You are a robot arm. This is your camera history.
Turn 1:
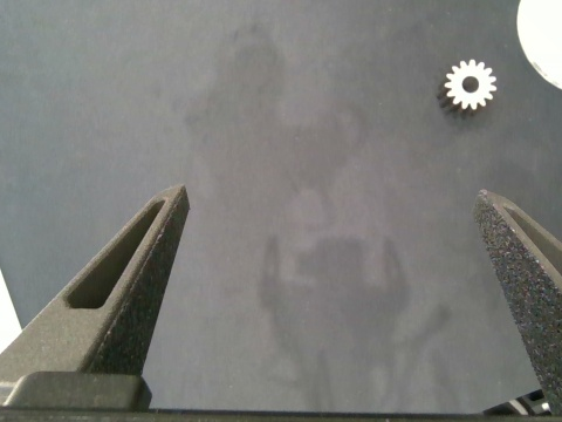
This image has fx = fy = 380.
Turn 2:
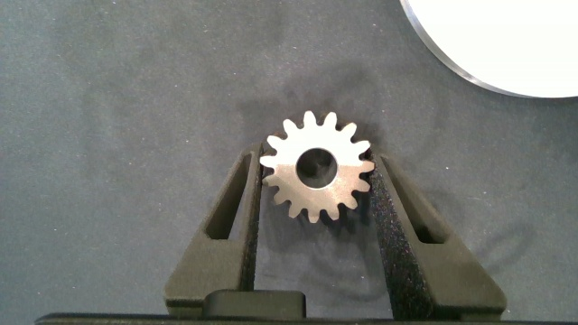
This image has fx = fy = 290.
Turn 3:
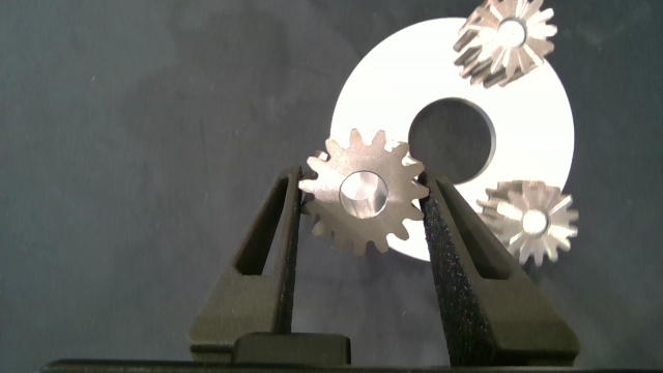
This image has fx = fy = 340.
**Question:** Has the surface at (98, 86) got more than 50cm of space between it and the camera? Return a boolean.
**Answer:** False

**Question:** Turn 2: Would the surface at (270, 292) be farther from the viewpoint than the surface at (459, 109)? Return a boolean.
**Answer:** False

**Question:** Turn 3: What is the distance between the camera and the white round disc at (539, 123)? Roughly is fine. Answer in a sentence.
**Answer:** By my estimate, the white round disc at (539, 123) is 19cm from the camera.

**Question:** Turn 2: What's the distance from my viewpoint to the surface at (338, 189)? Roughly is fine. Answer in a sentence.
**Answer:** The estimated depth of the surface at (338, 189) from the camera is 11cm.

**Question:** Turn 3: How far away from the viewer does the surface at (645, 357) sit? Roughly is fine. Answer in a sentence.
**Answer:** The camera is separated from the surface at (645, 357) by 21cm.

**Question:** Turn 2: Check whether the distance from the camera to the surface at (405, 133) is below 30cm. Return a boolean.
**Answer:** True

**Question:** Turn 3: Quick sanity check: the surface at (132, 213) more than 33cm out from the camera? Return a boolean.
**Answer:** False

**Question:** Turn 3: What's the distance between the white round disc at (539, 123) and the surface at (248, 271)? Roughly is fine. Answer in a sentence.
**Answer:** The straight-line distance between the white round disc at (539, 123) and the surface at (248, 271) is 18cm.

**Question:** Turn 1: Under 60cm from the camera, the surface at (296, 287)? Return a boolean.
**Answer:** True

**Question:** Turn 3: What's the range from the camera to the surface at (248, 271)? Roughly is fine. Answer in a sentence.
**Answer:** From where the picture was taken, the surface at (248, 271) is about 8cm away.

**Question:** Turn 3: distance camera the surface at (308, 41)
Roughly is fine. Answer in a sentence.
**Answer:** Seen from the camera, the surface at (308, 41) lies at a depth of 20cm.

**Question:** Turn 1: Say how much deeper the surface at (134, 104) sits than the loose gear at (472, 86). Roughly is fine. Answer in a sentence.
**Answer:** The surface at (134, 104) is farther from the camera than the loose gear at (472, 86) by 5cm.

